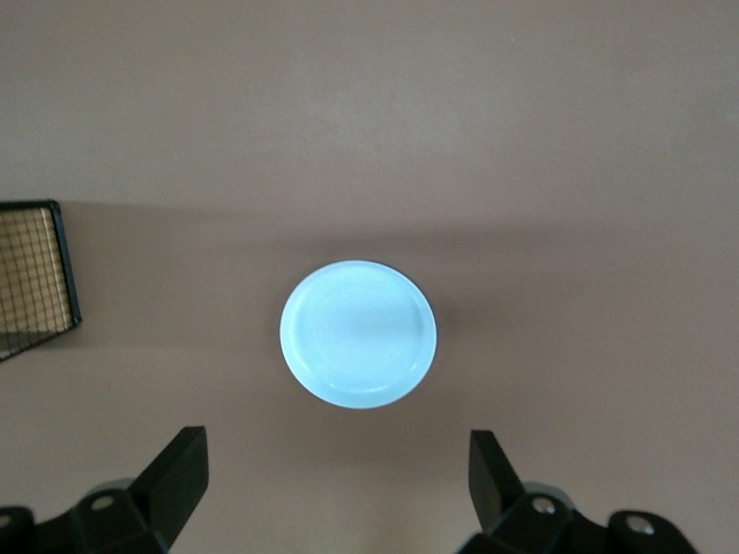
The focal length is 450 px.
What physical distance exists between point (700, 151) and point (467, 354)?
33.7 cm

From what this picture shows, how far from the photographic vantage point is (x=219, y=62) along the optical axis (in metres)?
0.483

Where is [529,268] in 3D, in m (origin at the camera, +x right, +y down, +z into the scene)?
(0.181, -0.012, 0.515)

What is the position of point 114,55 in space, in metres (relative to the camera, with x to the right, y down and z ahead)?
(-0.284, -0.246, 0.487)

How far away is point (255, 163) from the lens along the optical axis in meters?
0.505

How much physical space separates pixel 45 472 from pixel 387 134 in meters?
0.647

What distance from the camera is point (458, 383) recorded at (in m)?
0.553

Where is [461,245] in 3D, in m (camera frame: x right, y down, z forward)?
(0.102, -0.039, 0.514)

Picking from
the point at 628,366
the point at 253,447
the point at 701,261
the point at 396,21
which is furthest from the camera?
the point at 253,447

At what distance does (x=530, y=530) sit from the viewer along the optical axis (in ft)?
0.316

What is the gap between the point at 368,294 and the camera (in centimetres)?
52.8

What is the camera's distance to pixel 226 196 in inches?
20.30

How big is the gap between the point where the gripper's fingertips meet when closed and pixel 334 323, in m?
0.377

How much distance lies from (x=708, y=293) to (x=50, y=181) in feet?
2.555

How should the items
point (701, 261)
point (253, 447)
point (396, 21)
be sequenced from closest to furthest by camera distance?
point (396, 21)
point (701, 261)
point (253, 447)

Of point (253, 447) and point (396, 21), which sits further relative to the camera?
point (253, 447)

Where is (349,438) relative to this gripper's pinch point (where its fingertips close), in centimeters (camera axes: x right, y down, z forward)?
(-1.9, 14.6, 41.3)

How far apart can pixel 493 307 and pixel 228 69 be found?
1.317ft

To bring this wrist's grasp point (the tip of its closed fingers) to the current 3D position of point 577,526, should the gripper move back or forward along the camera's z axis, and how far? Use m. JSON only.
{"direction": "back", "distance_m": 0.062}

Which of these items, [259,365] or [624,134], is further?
[259,365]

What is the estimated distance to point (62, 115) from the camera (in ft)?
1.657

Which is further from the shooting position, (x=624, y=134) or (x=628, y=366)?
(x=628, y=366)

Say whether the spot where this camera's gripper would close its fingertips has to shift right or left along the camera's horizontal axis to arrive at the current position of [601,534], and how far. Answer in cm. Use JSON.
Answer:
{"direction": "right", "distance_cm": 6.3}

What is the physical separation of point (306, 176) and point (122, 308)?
0.286 metres

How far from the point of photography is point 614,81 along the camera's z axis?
0.465m

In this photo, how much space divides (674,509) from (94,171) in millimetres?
835

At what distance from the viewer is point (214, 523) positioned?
618 millimetres
